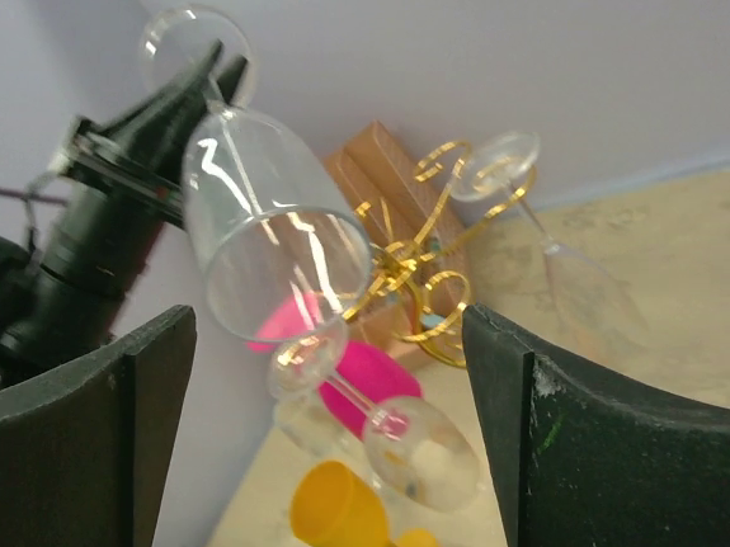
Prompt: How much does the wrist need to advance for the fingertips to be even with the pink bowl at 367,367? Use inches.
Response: approximately 5 inches

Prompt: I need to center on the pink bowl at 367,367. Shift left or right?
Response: right

